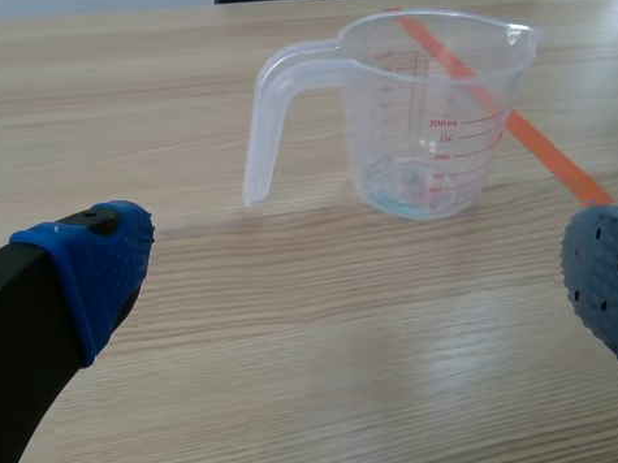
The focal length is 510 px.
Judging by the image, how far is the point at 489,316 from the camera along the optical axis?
8.97 inches

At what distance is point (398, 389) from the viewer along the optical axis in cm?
20.0

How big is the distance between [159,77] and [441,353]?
33.5 cm

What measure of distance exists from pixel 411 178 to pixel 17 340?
0.210 metres

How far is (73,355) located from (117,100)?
0.348m

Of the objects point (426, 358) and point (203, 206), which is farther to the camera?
point (203, 206)

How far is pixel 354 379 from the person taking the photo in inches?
8.03

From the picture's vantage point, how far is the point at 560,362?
0.208m

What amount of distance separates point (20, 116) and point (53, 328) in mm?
357

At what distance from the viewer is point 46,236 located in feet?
0.275

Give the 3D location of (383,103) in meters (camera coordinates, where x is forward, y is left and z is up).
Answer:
(0.230, -0.033, 0.058)

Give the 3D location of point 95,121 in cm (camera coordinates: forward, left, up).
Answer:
(37.2, 15.6, 8.0)

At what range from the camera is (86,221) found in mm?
92

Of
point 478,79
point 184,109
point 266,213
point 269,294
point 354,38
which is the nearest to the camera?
point 478,79

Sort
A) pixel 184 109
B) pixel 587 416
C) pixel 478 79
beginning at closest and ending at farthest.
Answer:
pixel 587 416, pixel 478 79, pixel 184 109

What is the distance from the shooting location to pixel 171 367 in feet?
0.683

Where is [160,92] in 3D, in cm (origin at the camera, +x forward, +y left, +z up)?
(40.7, 11.8, 11.1)

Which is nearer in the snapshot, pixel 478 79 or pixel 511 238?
pixel 478 79

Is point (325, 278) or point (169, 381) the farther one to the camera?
point (325, 278)

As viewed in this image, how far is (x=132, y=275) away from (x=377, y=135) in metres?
0.168

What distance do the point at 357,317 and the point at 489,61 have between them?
0.153m

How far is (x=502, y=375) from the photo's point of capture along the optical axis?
8.04 inches

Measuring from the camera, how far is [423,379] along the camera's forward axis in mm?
204
